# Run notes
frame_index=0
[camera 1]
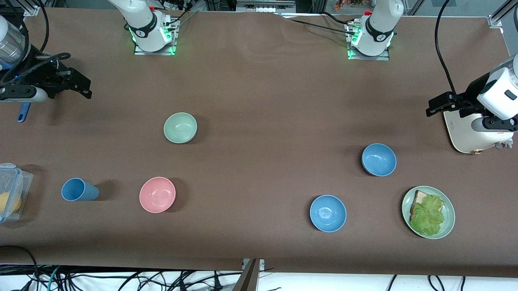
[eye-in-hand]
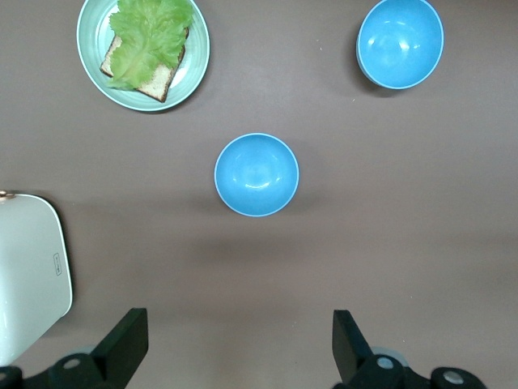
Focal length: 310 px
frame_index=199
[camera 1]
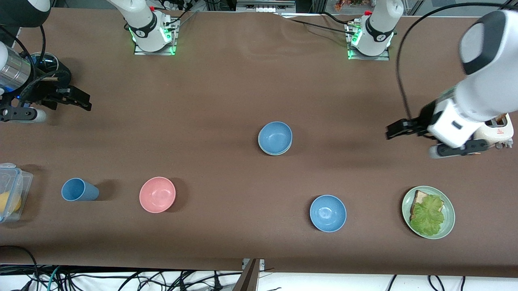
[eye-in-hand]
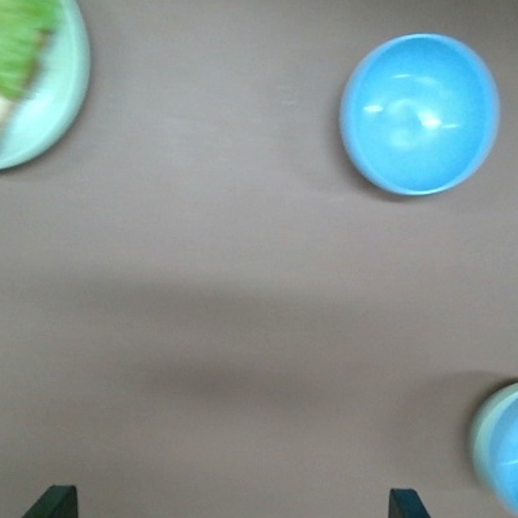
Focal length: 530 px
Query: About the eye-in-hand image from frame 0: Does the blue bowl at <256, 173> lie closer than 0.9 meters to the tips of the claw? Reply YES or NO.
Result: YES
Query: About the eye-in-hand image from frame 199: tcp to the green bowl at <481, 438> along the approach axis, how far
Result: 0.358 meters
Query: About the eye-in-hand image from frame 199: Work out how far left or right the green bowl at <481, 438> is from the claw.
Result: 0.226 meters to the right
